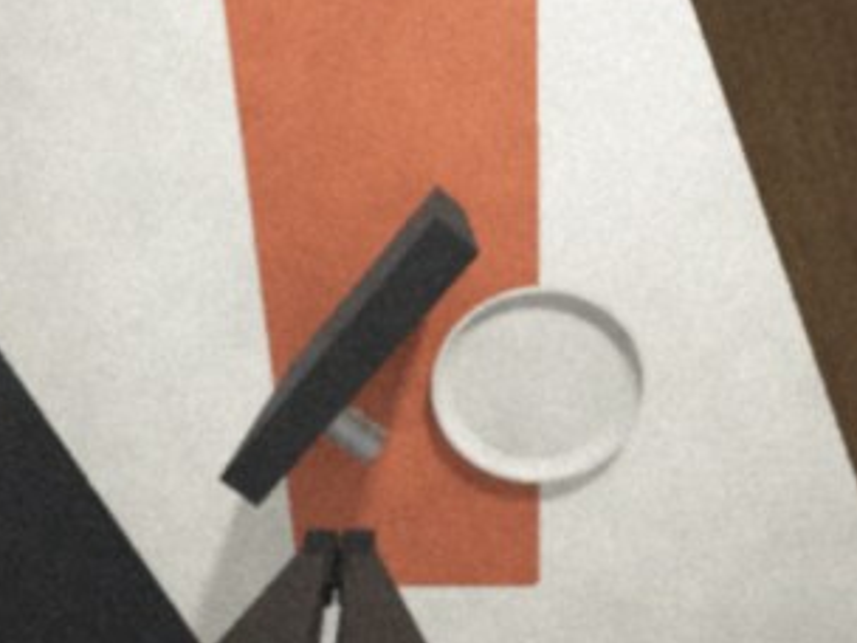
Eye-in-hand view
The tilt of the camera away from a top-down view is 17°.
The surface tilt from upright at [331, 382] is 90°.
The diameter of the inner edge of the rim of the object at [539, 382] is 14.9 cm.
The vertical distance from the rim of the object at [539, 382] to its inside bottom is 0.9 cm.
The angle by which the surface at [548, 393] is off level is 0°.
